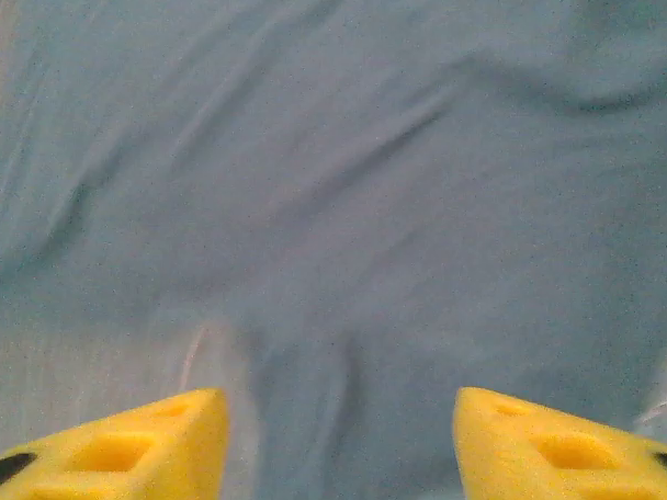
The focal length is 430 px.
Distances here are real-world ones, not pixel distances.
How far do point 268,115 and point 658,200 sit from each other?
0.780ft

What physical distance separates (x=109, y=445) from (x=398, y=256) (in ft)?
0.631

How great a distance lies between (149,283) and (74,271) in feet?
0.298

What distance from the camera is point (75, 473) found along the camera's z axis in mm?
62

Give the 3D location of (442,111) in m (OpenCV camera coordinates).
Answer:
(0.064, -0.082, 0.250)

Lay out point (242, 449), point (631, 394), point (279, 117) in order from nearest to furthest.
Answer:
point (631, 394) < point (242, 449) < point (279, 117)

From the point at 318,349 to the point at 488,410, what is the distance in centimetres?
18.8

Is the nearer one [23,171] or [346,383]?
[346,383]

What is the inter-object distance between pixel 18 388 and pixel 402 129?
385 mm

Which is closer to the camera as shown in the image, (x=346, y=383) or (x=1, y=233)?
(x=346, y=383)

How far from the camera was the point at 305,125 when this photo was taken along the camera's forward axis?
0.290m

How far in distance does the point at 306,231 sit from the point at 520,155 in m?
0.133

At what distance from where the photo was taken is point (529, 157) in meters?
0.226

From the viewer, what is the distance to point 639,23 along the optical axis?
8.41 inches

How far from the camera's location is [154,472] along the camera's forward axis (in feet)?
0.203

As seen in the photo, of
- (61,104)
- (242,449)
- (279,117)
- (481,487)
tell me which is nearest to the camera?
(481,487)

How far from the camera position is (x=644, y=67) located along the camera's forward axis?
209 millimetres

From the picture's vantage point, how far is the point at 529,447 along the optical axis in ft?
0.216

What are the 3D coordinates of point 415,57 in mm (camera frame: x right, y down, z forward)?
(51, -120, 264)

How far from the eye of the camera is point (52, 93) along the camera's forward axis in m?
0.423

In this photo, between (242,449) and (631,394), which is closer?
(631,394)

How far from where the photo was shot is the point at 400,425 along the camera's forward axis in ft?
0.759

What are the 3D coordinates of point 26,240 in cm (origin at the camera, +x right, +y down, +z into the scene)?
(-28.6, -0.9, 40.1)
